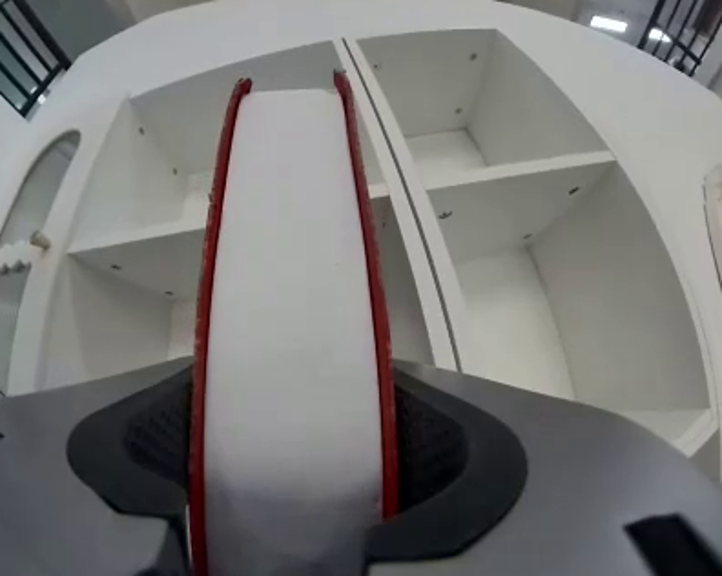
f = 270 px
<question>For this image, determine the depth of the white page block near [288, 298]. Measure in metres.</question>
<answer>0.083 m</answer>
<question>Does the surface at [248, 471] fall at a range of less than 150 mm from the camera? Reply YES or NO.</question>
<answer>YES</answer>
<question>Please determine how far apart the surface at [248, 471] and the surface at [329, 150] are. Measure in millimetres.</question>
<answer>110 mm</answer>
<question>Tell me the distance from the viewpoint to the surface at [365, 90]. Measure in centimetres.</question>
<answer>29.0 cm</answer>
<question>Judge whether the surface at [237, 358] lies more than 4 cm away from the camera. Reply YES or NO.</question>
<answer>YES</answer>
